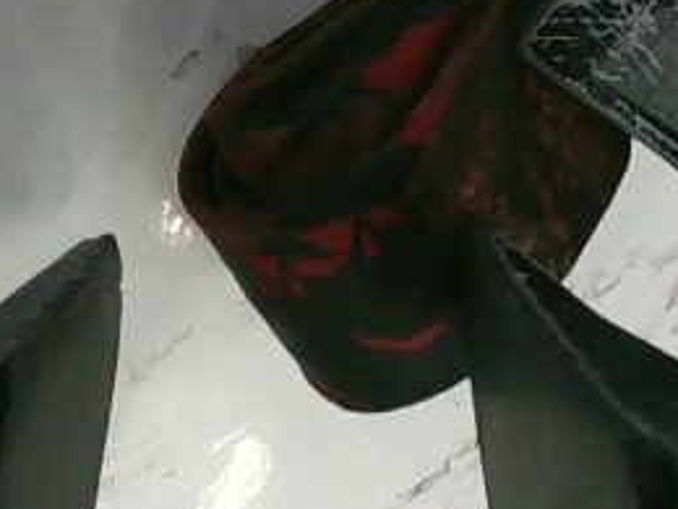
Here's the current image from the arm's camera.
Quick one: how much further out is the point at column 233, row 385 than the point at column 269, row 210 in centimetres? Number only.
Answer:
6.2
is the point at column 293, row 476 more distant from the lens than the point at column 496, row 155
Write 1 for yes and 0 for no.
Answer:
1
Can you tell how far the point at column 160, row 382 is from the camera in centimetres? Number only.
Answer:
19.2
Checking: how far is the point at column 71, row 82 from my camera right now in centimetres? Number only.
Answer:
14.6
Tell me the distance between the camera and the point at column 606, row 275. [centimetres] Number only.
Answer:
25.4
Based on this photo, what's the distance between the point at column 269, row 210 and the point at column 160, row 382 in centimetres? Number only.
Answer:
6.3
